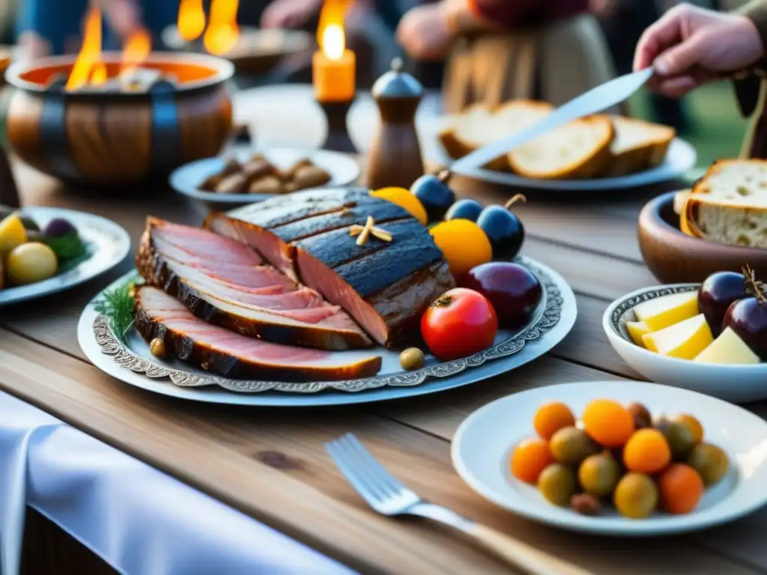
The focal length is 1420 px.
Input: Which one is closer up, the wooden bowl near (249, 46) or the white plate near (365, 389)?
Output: The white plate
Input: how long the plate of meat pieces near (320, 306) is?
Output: Roughly 0.37m
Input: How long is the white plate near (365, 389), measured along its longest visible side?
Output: Roughly 0.33m
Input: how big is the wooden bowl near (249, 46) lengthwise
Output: Roughly 0.22m
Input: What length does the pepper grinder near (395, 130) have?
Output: Roughly 0.13m
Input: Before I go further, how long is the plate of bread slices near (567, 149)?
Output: Roughly 0.27m
